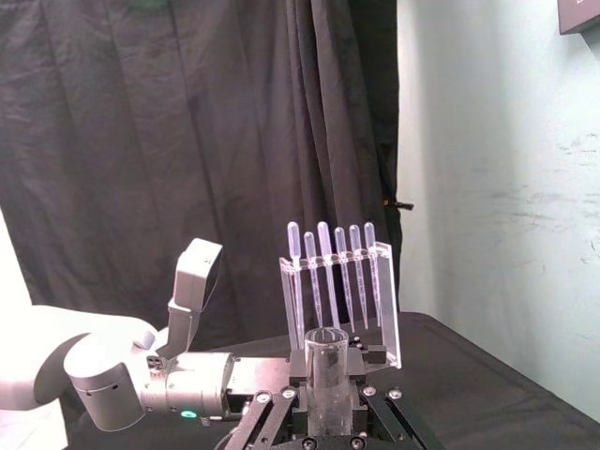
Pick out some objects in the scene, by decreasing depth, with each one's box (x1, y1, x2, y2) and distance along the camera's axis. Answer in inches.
black curtain: [0, 0, 400, 349], 45.0 in
plastic dropper pipette: [364, 222, 382, 326], 21.6 in
plastic dropper pipette: [335, 227, 355, 333], 21.0 in
plastic dropper pipette: [318, 221, 340, 329], 20.8 in
plastic dropper pipette: [304, 232, 322, 327], 20.4 in
plastic dropper pipette: [288, 222, 305, 343], 19.8 in

